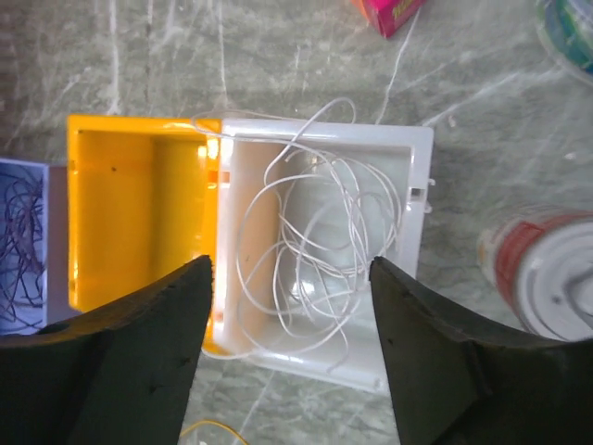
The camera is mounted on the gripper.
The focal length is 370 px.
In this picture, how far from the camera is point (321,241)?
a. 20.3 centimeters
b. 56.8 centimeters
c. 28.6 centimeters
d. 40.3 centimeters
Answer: c
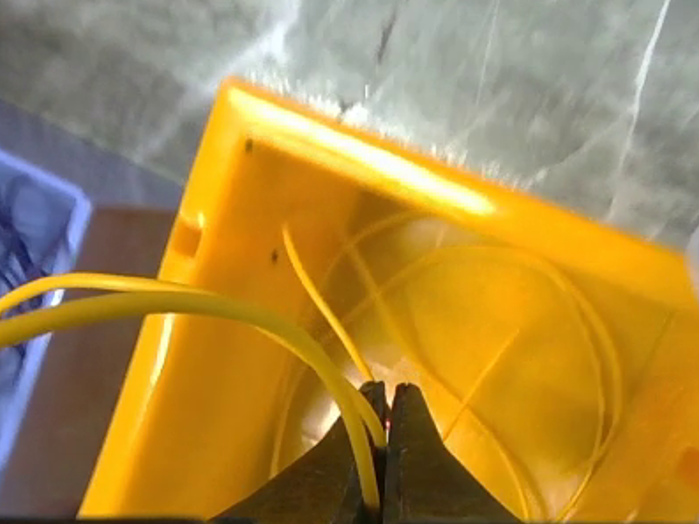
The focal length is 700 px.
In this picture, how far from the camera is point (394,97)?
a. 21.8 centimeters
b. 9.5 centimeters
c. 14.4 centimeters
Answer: a
